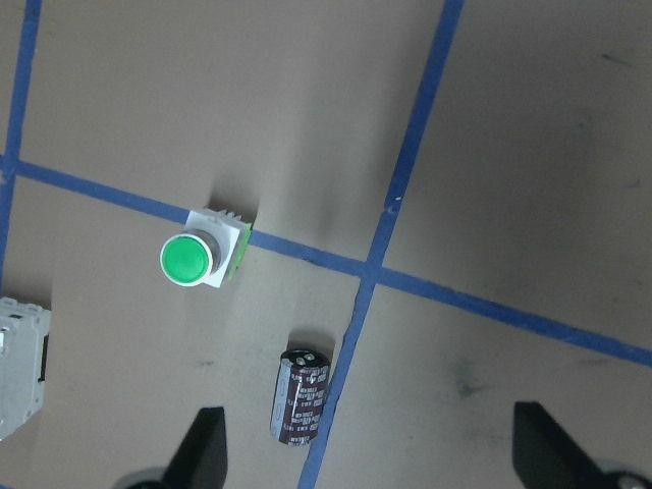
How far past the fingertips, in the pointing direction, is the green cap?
3.3 in

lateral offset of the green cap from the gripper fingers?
left 3.4 in

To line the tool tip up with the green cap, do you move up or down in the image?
up

